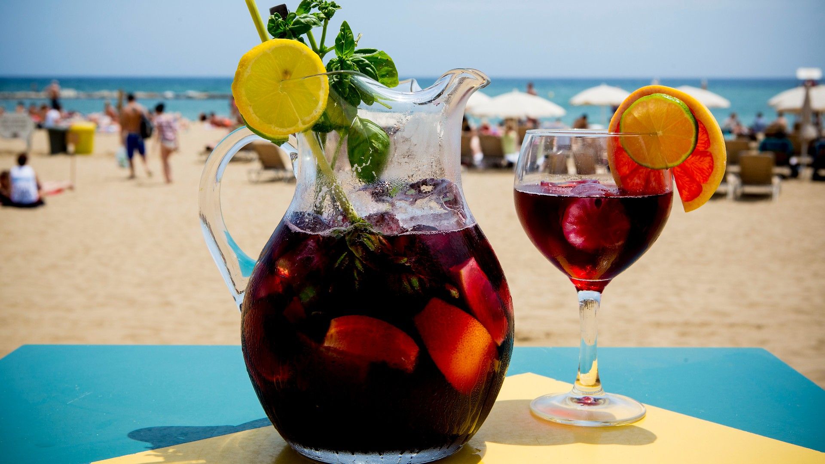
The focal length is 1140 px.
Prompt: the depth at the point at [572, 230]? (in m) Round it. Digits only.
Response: 0.76

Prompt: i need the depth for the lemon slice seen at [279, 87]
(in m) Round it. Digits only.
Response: 0.65

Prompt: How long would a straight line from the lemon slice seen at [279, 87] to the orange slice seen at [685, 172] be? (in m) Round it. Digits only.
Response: 0.29

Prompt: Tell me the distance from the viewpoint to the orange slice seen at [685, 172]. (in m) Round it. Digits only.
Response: 0.78

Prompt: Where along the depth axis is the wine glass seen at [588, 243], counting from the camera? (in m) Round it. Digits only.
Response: 0.77

